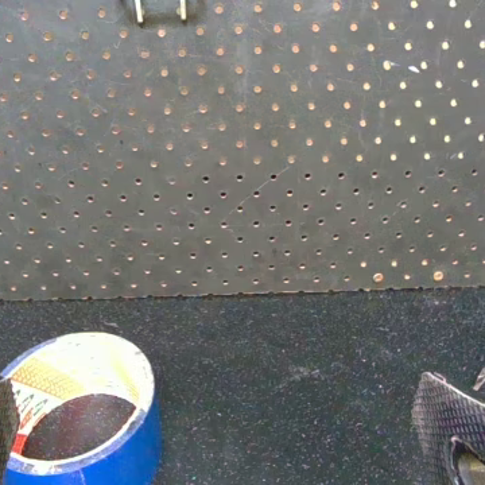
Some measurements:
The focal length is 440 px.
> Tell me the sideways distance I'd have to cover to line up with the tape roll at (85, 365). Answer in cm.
8.7 centimetres left
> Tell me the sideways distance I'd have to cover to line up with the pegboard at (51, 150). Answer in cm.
12.9 centimetres left
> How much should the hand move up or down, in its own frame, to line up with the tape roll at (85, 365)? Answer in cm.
12.8 centimetres down
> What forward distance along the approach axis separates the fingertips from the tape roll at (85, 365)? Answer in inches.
5.5 inches
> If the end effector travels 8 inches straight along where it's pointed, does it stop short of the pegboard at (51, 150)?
yes
